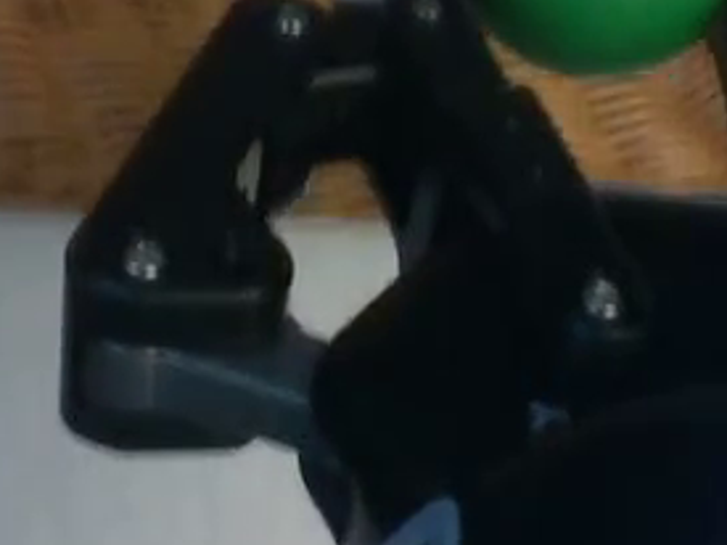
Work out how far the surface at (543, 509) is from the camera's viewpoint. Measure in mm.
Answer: 120 mm
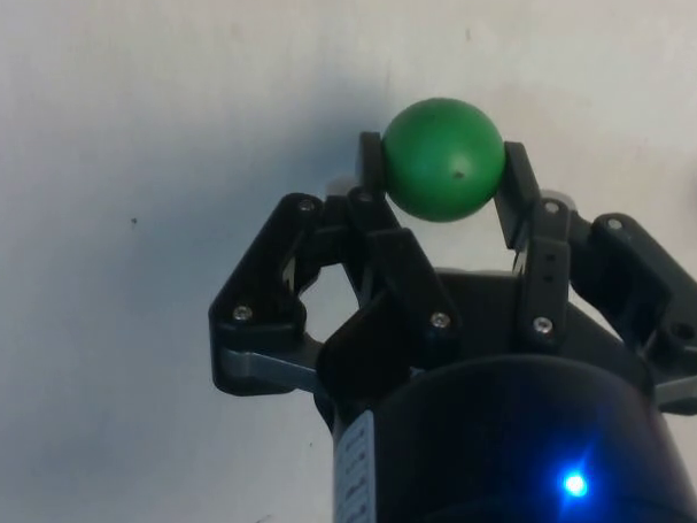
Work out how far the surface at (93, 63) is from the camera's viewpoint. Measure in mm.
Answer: 279 mm
